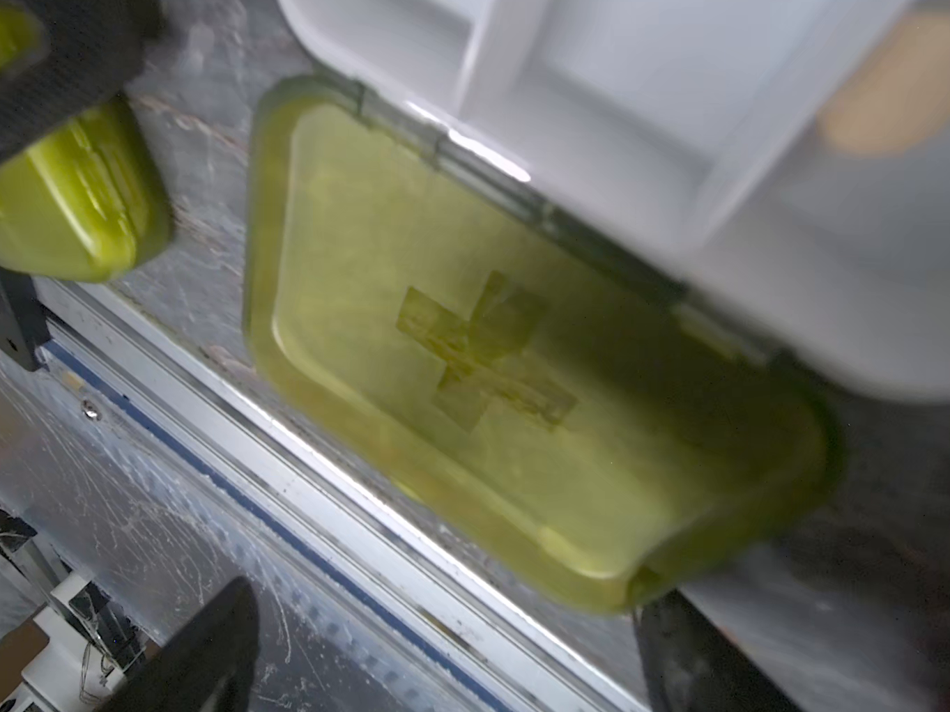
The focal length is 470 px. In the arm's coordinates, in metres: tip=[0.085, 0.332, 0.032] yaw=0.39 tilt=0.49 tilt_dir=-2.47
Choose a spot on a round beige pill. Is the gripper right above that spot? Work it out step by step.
Round beige pill: pixel (909, 88)
Spot straight below the gripper: (505, 504)
Offset right in the image: about 0.040 m
Offset up in the image: about 0.087 m
Image right, in the arm's axes = (cos(yaw), sin(yaw)) = (cos(0.39), sin(0.39)) = (0.925, 0.380)
Image up, in the arm's axes = (-sin(yaw), cos(yaw)) = (-0.380, 0.925)
Move = offset right * image right + offset up * image up = 0.040 * (0.925, 0.380) + 0.087 * (-0.380, 0.925) = (0.004, 0.096) m
New position = tip + move = (0.085, 0.332) + (0.004, 0.096) = (0.089, 0.428) m
Distance to move = sqrt(0.004^2 + 0.096^2) = 0.096 m
Lined up (within 0.02 m)? 0.096 >= 0.02, so no
